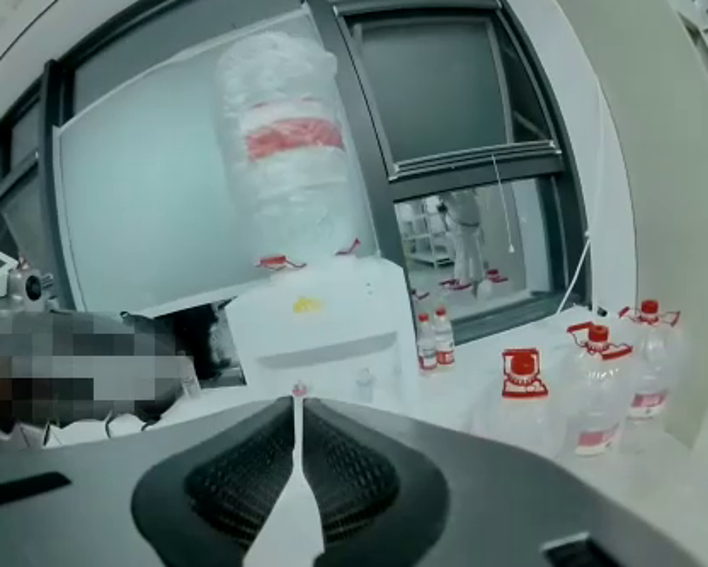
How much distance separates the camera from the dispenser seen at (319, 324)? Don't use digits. Forty-four centimetres
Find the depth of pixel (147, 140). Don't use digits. Ninety-four centimetres
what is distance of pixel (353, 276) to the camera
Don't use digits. Forty-three centimetres
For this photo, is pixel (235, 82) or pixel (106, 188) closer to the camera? Pixel (235, 82)
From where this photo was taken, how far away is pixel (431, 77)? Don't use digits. One hundred ten centimetres
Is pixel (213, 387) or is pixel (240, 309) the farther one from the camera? Pixel (213, 387)
